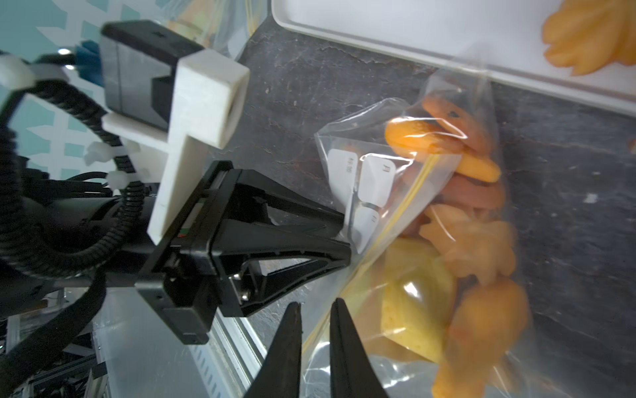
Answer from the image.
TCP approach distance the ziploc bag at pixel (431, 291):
1.7 centimeters
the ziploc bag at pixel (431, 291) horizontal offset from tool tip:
Right: 5.9 centimeters
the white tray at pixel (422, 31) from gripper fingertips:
17.9 centimeters
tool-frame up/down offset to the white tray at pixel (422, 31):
Up: 11.2 centimeters
